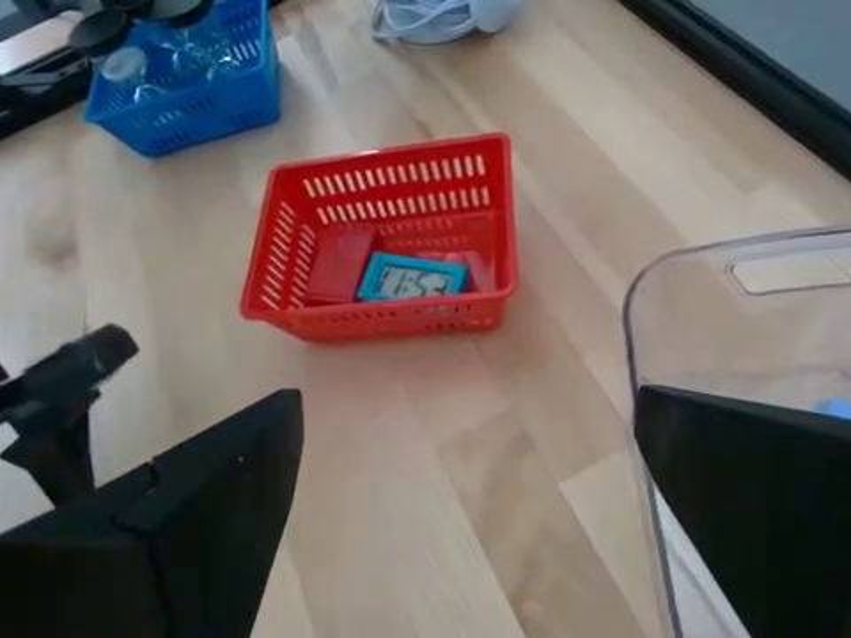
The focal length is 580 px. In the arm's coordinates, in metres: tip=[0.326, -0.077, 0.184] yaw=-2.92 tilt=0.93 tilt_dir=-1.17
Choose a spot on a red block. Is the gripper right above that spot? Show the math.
Red block: pixel (332, 268)
Spot straight below the gripper: (544, 567)
Error right in the image ≈ -0.115 m
Error up in the image ≈ 0.181 m
Image right, in the arm's axes = (cos(yaw), sin(yaw)) = (cos(-2.92), sin(-2.92)) = (-0.976, -0.220)
Image up, in the arm's axes = (-sin(yaw), cos(yaw)) = (0.220, -0.976)
Move = error right × image right + error up × image up = -0.115 × (-0.976, -0.220) + 0.181 × (0.220, -0.976) = (0.152, -0.151) m
Target = tip + move = (0.326, -0.077) + (0.152, -0.151) = (0.478, -0.228) m
Distance to move = √(0.152² + (-0.151)²) = 0.214 m
Lined up (within 0.02 m)? 0.214 ≥ 0.02, so no
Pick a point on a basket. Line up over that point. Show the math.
Basket: pixel (383, 238)
Spot straight below the gripper: (544, 567)
Error right in the image ≈ -0.085 m
Error up in the image ≈ 0.207 m
Image right, in the arm's axes = (cos(yaw), sin(yaw)) = (cos(-2.92), sin(-2.92)) = (-0.976, -0.220)
Image up, in the arm's axes = (-sin(yaw), cos(yaw)) = (0.220, -0.976)
Move = error right × image right + error up × image up = -0.085 × (-0.976, -0.220) + 0.207 × (0.220, -0.976) = (0.129, -0.183) m
Target = tip + move = (0.326, -0.077) + (0.129, -0.183) = (0.455, -0.260) m
Distance to move = √(0.129² + (-0.183)²) = 0.224 m
Already lined up (within 0.02 m)? 0.224 ≥ 0.02, so no
